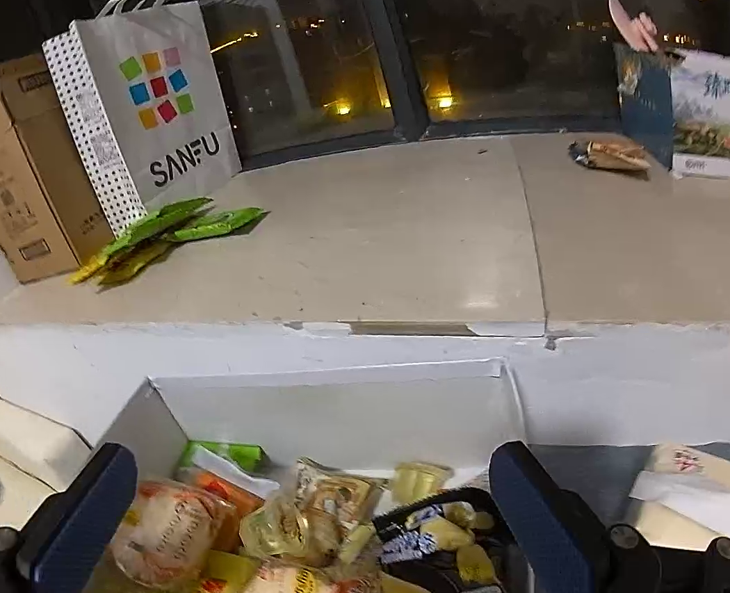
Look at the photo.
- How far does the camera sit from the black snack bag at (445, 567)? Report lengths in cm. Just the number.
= 14.8
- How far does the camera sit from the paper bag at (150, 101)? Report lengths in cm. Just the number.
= 62.1
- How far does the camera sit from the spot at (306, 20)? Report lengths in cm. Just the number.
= 68.5
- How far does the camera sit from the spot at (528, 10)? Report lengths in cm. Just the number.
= 57.3
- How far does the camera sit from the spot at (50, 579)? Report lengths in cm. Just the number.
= 5.1
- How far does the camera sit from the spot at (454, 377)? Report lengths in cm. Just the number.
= 27.3
